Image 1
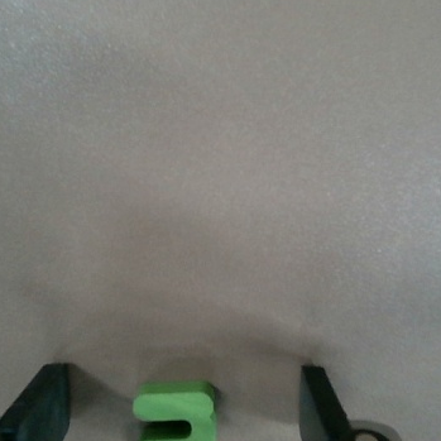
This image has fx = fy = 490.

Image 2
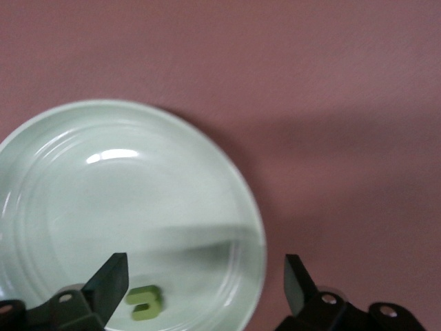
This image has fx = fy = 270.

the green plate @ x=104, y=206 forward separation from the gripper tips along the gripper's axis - 2.9 cm.
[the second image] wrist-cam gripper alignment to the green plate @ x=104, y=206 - Left: 7.5 cm; up: 3.2 cm.
